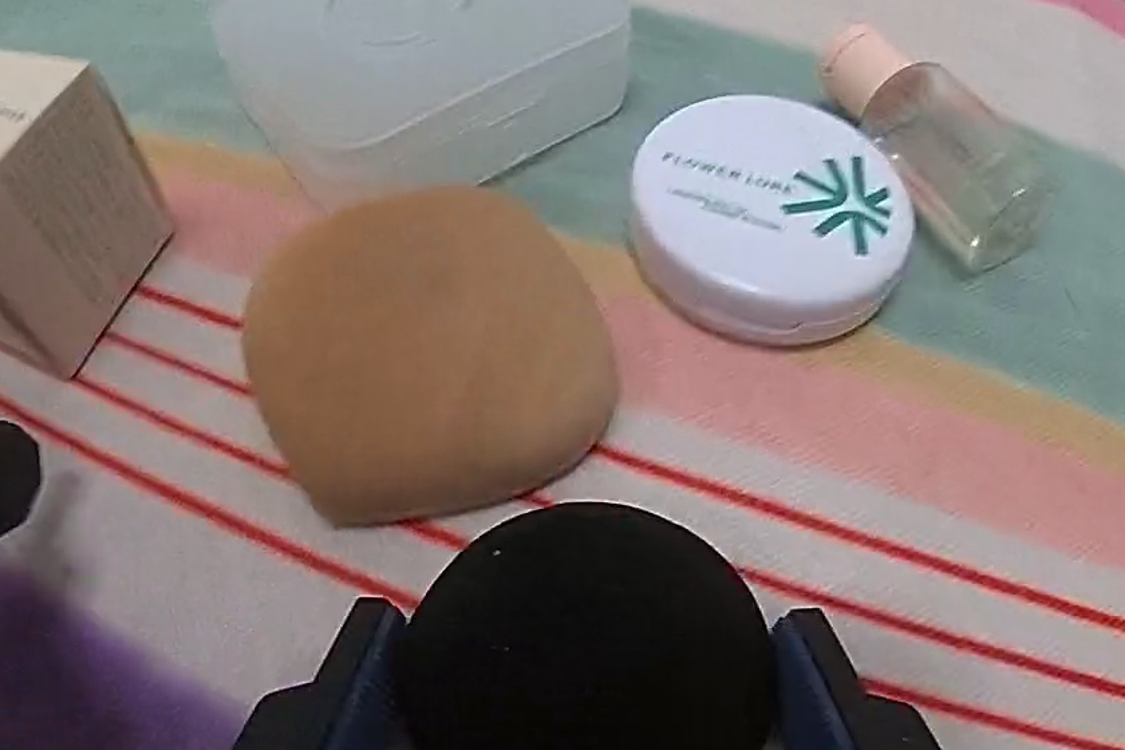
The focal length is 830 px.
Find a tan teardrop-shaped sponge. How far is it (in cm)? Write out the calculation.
Pixel: (430, 348)
Edge pixels: (264, 418), (588, 288)
Size in pixels = √((588 - 264)² + (418 - 288)²) = 349 px
Physical size ≈ 6.1 cm
Distance = focal length × physical size / size in pixels = 830 × 6.1 / 349 = 14.5 cm
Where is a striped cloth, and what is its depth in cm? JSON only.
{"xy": [1114, 500], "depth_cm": 13.6}
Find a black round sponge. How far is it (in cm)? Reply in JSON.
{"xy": [587, 687], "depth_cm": 11.0}
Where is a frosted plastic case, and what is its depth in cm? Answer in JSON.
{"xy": [430, 46], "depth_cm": 15.8}
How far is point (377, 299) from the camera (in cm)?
14.1
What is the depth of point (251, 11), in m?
0.168
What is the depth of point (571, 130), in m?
0.176
